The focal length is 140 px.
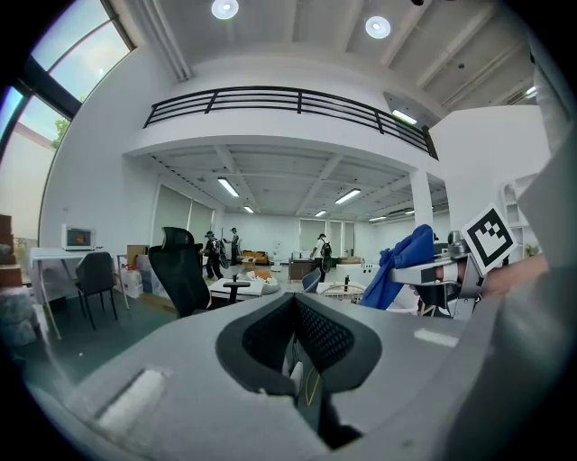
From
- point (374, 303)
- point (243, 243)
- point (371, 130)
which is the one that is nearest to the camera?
point (374, 303)

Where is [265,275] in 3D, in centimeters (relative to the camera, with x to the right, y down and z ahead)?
(-67.9, 125.6, 360.9)

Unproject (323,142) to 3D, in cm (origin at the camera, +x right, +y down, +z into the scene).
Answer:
(42.0, -111.1, 154.2)

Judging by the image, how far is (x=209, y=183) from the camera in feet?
11.732

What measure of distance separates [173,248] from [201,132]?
160.2cm

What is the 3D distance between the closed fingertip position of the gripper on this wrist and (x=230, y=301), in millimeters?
1241

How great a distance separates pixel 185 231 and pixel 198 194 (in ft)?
13.728

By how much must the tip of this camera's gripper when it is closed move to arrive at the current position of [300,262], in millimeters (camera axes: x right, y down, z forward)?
(305, 934, 3890)

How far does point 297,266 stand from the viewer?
3995 mm

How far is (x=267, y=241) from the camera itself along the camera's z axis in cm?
534.7

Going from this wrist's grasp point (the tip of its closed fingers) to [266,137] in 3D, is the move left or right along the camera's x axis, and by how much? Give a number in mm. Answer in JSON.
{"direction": "left", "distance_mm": 304}

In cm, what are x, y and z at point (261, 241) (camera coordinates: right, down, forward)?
(-112.5, 48.6, 533.6)

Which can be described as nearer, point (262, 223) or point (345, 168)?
point (345, 168)

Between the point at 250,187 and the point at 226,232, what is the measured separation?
236.4cm

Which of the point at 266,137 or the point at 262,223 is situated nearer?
the point at 266,137

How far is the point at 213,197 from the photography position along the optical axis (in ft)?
16.334

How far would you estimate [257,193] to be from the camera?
170.93 inches

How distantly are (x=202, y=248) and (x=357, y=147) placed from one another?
4.680 meters

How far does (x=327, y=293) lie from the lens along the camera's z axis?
58.69 inches

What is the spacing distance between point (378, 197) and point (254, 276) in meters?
4.183

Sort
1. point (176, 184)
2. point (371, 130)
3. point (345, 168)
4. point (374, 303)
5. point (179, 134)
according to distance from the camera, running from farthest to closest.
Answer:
point (176, 184), point (345, 168), point (371, 130), point (179, 134), point (374, 303)

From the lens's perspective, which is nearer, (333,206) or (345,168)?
(345,168)

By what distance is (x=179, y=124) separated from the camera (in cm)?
138.4

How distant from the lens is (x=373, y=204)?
15.370ft

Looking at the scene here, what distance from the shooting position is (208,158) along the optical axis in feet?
7.598

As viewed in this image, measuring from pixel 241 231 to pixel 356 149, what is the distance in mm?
4857

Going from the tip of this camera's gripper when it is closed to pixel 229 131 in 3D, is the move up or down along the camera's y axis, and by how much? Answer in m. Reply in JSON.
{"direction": "up", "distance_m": 1.301}
